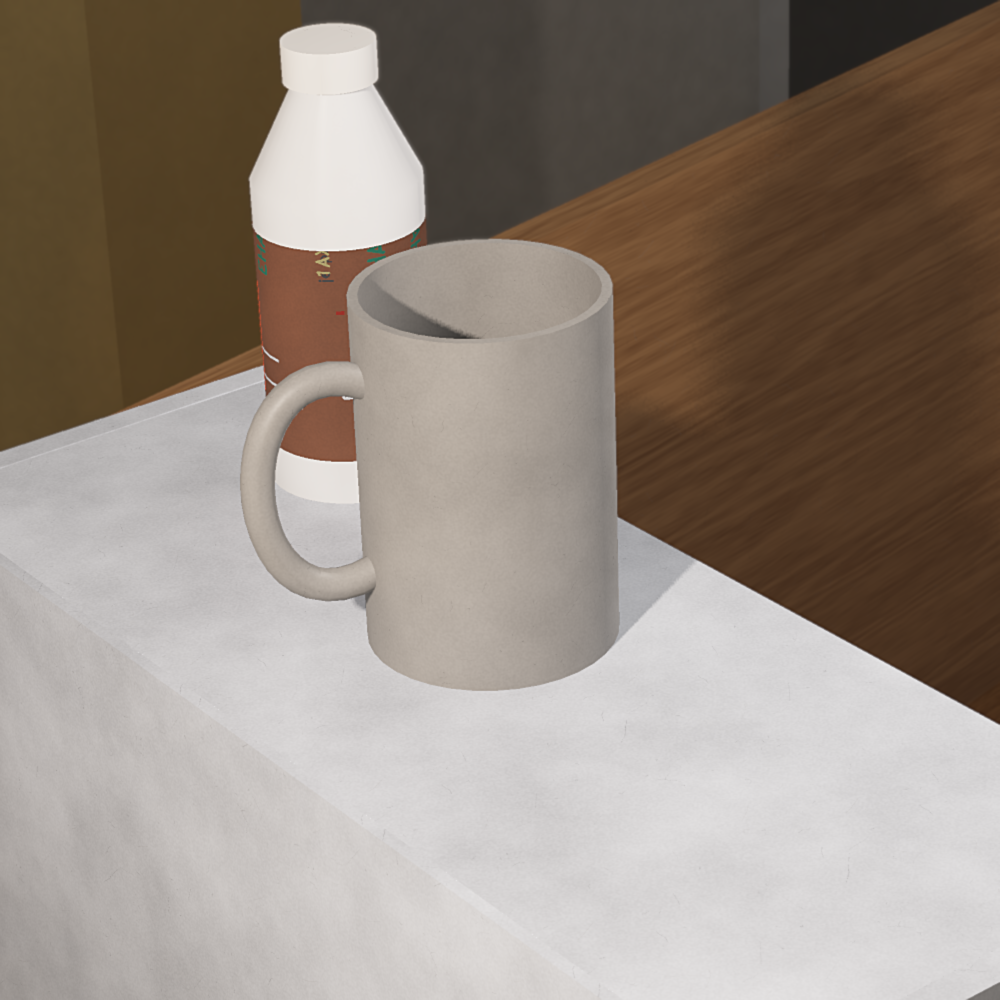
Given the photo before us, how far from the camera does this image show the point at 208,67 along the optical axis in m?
2.299

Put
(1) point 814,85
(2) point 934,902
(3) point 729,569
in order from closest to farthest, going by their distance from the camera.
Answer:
1. (2) point 934,902
2. (3) point 729,569
3. (1) point 814,85

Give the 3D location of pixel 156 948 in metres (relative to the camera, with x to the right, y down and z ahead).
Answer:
(-0.107, 0.140, 0.993)

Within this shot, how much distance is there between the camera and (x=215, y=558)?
1000mm

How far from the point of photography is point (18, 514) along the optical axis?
103.2 centimetres

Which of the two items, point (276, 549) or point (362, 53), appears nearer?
point (276, 549)

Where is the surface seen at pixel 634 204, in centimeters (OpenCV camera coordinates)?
(6.8, -15.0, 161.8)

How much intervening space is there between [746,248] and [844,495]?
0.209m

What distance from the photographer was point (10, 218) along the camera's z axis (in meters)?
2.335

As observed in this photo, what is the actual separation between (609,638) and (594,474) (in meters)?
0.058

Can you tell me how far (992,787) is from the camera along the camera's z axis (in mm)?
864

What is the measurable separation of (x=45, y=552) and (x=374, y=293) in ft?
0.516

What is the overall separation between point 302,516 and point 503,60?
4006 mm

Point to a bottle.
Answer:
(326, 233)

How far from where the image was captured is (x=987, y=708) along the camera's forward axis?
2.034 meters

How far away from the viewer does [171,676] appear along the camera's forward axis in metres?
0.934

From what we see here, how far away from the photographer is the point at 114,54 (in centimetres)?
222.5

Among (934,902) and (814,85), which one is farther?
(814,85)
